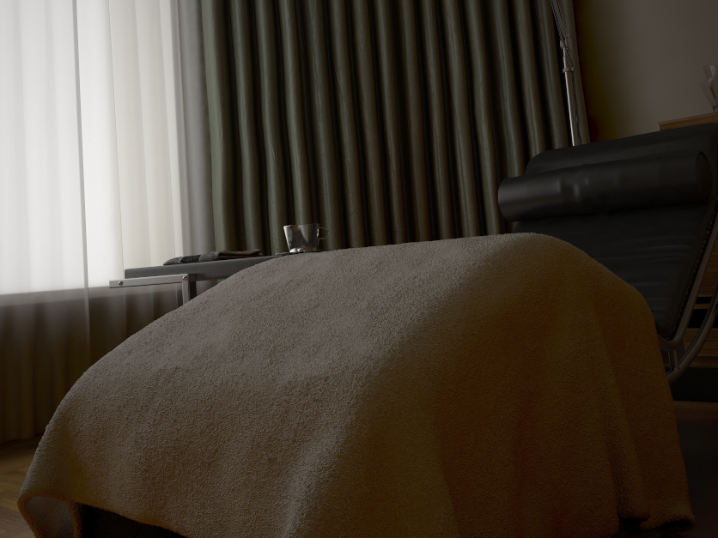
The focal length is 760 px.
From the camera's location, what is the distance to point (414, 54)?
118 inches

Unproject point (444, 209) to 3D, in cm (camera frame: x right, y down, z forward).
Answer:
(34, -24, 303)

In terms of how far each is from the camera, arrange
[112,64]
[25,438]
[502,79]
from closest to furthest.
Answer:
1. [25,438]
2. [112,64]
3. [502,79]

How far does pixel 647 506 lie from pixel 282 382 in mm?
591

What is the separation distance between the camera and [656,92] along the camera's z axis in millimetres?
3028

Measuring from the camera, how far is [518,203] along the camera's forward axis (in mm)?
2138

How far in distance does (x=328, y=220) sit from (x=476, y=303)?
77.6 inches

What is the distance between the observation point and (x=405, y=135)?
3.04 meters

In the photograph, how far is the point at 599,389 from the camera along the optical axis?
1146mm

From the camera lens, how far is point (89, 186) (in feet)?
8.56

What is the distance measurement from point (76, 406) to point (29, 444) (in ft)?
5.09

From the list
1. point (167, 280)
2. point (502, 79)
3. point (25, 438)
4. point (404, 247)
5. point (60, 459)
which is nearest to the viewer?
point (60, 459)

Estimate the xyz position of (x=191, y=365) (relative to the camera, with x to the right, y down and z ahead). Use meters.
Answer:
(-0.22, 0.13, 1.03)

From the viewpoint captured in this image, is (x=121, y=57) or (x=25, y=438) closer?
(x=25, y=438)

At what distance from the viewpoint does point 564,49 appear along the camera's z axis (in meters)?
2.52

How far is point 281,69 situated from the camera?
297 cm

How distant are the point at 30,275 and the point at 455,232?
159cm

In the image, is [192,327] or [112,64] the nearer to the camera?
[192,327]

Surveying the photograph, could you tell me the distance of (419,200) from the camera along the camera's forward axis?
3.01m

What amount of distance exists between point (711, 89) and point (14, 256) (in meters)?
2.39

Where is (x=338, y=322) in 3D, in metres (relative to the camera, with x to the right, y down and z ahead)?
(-0.03, 0.07, 0.99)

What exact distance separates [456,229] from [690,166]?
1.34m

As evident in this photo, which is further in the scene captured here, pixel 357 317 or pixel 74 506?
pixel 74 506
